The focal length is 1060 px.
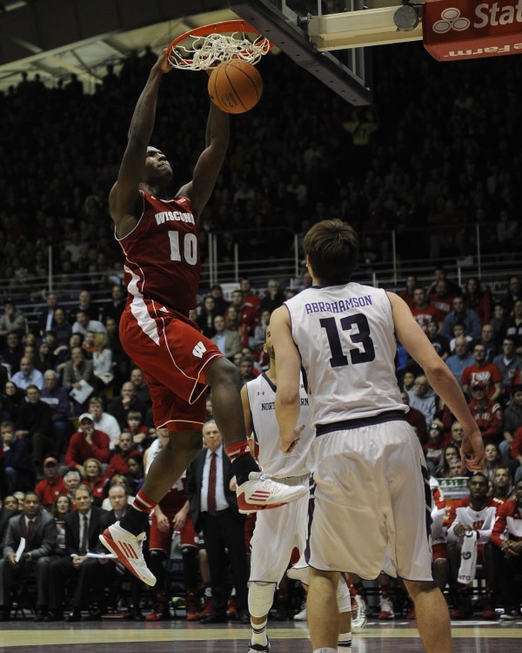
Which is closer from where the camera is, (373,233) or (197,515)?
(197,515)

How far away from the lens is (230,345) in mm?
16234

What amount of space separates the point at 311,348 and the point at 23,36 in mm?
23788

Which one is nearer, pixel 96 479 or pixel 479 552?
pixel 479 552

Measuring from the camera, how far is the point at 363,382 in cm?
486

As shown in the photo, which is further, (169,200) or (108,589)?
(108,589)

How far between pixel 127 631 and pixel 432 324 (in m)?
6.46

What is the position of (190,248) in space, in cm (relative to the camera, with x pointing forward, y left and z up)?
(638, 43, 47)

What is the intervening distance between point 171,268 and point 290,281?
12.2m

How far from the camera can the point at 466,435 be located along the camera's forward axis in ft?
16.0

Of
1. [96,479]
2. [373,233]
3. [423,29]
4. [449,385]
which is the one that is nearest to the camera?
[449,385]

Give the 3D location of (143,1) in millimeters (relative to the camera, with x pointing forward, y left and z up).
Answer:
(25781, 2842, 7892)

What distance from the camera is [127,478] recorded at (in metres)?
13.4

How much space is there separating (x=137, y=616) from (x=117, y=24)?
57.9 feet

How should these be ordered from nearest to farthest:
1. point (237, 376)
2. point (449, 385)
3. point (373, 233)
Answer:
1. point (449, 385)
2. point (237, 376)
3. point (373, 233)

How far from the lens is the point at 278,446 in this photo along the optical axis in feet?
26.1

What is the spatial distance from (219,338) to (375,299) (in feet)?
37.9

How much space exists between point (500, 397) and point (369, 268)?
5.27m

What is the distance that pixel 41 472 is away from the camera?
606 inches

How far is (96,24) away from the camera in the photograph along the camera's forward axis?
2609 cm

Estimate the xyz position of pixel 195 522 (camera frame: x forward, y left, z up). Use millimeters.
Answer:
(12031, 745, -2224)

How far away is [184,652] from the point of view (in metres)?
8.23

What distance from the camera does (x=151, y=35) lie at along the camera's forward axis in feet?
90.5
